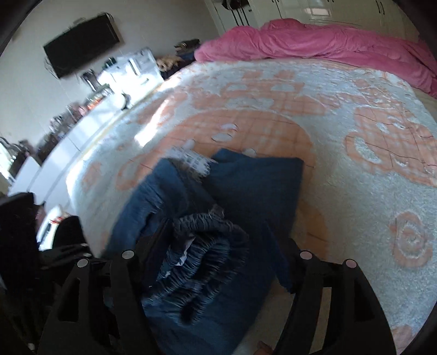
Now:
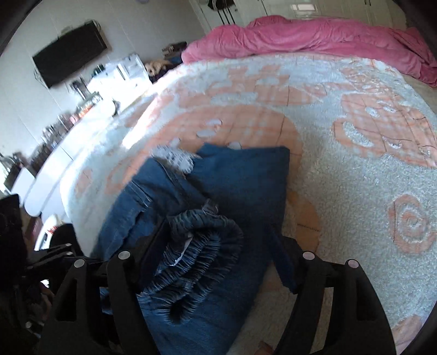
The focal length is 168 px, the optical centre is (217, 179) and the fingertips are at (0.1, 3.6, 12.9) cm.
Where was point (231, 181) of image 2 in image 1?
[245, 188]
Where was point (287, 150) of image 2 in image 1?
[301, 161]
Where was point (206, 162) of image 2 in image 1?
[222, 167]
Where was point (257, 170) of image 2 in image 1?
[270, 179]
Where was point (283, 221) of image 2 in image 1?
[291, 228]
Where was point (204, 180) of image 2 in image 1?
[219, 185]
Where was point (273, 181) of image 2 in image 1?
[285, 191]
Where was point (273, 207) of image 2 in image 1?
[284, 215]
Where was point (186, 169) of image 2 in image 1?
[202, 173]
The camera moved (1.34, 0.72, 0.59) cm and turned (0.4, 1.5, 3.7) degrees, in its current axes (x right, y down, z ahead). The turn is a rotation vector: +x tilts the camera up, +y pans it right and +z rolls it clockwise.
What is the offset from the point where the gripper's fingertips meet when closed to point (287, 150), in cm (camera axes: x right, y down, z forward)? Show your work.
Same point in image 1: (301, 161)
Lens distortion: small
Without the rotation = (301, 161) rotated by (-0.4, -1.5, -3.7) degrees = (294, 157)
Shift in x = 294 - 287 = 7 px, too small to triangulate
Estimated depth ≈ 14.7 cm
Right of the camera ≈ 6.7 cm
Down from the camera ≈ -2.7 cm
Offset = (right, down, depth) - fingertips = (6.7, -2.7, 14.7) - (0.1, 3.6, 12.9) = (6.6, -6.3, 1.8) cm
Between the fingers? no
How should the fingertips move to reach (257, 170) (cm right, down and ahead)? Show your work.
Same point in image 1: (270, 179)
Lens distortion: too large to triangulate
Estimated depth ≈ 14.6 cm
Right of the camera = (x - centre x) · depth / focal length = (257 - 217) · 14.6 / 168 = 3.5 cm
Down from the camera = (y - centre y) · depth / focal length = (170 - 179) · 14.6 / 168 = -0.8 cm
Offset = (right, down, depth) - fingertips = (3.5, -0.8, 14.6) - (0.1, 3.6, 12.9) = (3.4, -4.4, 1.7) cm
Between the fingers? no
